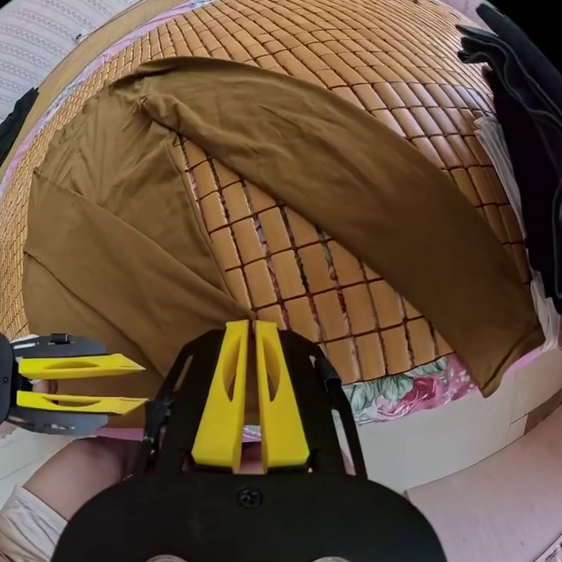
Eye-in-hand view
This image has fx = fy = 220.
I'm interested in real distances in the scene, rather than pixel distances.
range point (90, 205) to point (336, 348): 0.325 metres.
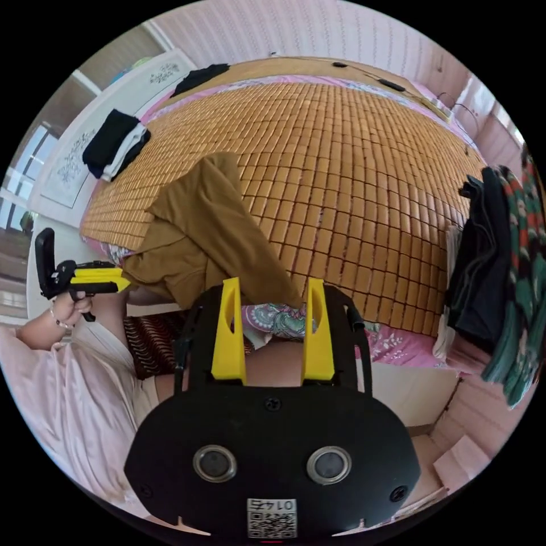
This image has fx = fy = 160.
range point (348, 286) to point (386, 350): 0.116 metres.
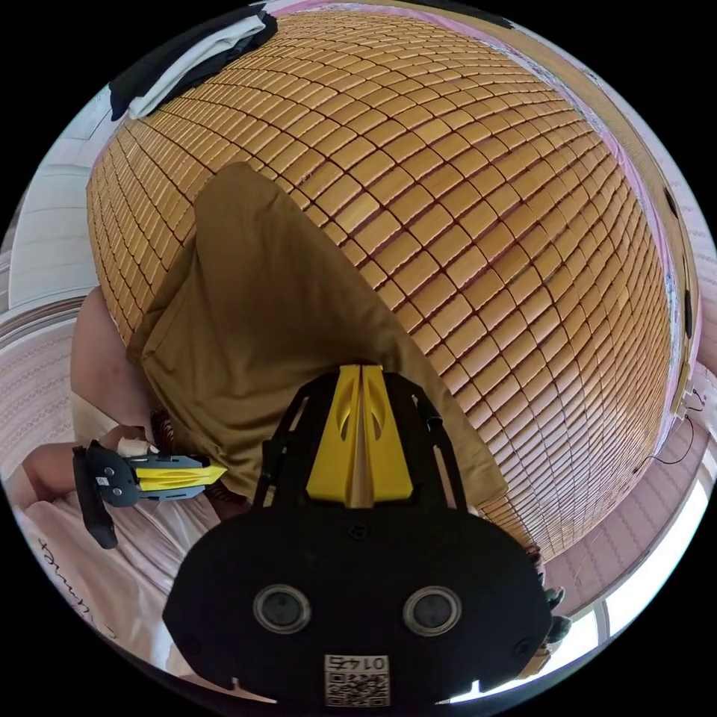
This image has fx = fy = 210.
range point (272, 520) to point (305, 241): 0.160 metres.
